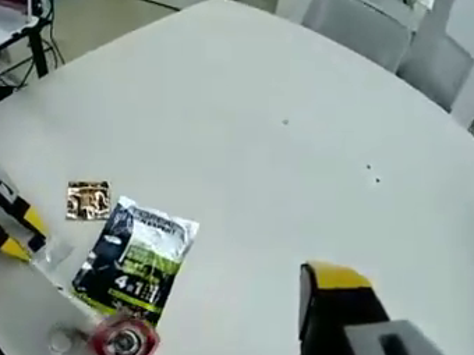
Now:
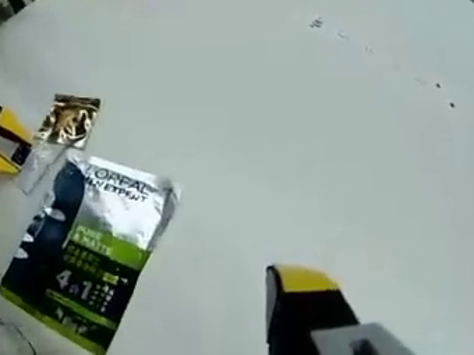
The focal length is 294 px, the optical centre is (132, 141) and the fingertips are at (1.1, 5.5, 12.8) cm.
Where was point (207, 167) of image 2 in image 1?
[211, 217]
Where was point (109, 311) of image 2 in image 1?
[155, 301]
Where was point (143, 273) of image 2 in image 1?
[176, 279]
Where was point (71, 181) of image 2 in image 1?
[122, 219]
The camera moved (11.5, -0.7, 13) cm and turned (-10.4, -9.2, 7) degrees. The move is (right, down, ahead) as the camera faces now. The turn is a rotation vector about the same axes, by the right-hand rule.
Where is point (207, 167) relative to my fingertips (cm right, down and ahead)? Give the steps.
In image 1: (211, 217)
Lens distortion: too large to triangulate
Depth by eye ~ 24.6 cm
Right of the camera ~ 6.4 cm
Down from the camera ~ 2.3 cm
From the fingertips = (right, down, depth) - fingertips = (6.4, 2.3, 24.6) - (1.1, 5.5, 12.8) = (5.3, -3.2, 11.8) cm
Between the fingers? no
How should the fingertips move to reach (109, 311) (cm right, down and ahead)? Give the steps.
In image 1: (155, 301)
Lens distortion: too large to triangulate
Depth by eye ~ 19.5 cm
Right of the camera ~ -1.7 cm
Down from the camera ~ 12.9 cm
From the fingertips = (right, down, depth) - fingertips = (-1.7, 12.9, 19.5) - (1.1, 5.5, 12.8) = (-2.8, 7.4, 6.7) cm
Between the fingers? no
